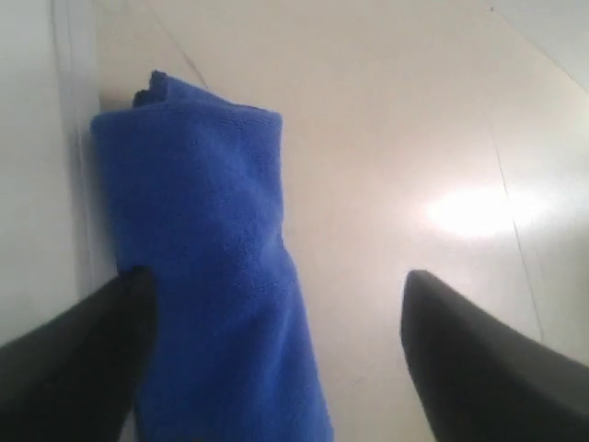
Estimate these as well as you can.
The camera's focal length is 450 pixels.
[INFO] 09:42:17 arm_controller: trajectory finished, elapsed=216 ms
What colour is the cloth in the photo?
Dark blue
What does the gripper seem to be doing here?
It seems to be reaching to pick up a piece of cloth.
Does the cloth @ column 213, row 259 sit beyond the 10 cm mark from the camera? Write 1 for yes and 0 for no.
1
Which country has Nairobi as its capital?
Kenya
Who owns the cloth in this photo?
Can't tell from the photo
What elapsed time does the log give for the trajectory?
216 ms
